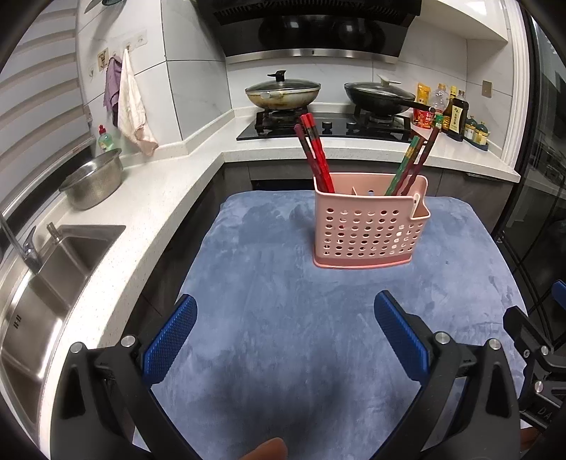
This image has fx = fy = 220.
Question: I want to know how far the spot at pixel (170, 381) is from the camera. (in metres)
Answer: The camera is 0.223m from the spot at pixel (170, 381).

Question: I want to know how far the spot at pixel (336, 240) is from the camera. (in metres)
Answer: The camera is 0.320m from the spot at pixel (336, 240).

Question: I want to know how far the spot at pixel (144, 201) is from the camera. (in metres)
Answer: The camera is 0.467m from the spot at pixel (144, 201).

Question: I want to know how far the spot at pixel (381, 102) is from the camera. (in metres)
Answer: The camera is 0.682m from the spot at pixel (381, 102).

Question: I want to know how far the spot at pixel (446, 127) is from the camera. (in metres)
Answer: The camera is 0.802m from the spot at pixel (446, 127).

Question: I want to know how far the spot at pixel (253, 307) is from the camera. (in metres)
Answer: The camera is 0.316m from the spot at pixel (253, 307).

